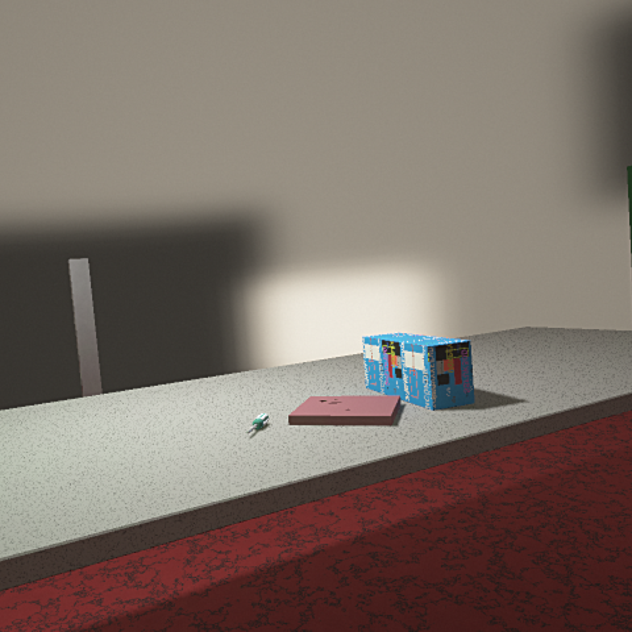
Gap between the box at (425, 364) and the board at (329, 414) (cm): 1.7 centimetres
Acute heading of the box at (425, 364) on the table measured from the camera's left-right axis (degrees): 68 deg
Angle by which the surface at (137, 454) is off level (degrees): 0 deg
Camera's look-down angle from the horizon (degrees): 4 deg
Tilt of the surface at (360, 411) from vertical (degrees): 88 deg
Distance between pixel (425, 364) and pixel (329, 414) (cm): 17.9 centimetres
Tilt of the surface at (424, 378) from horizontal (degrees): 90 deg
